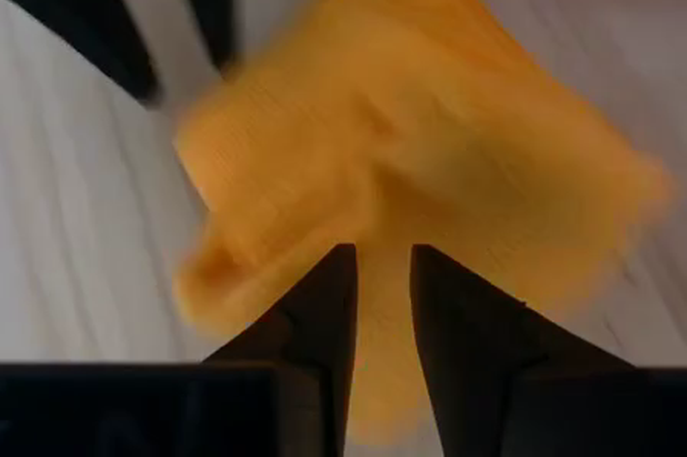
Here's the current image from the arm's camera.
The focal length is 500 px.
Is the orange towel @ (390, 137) on the gripper's line, within 1 centimetre? Return a boolean.

false

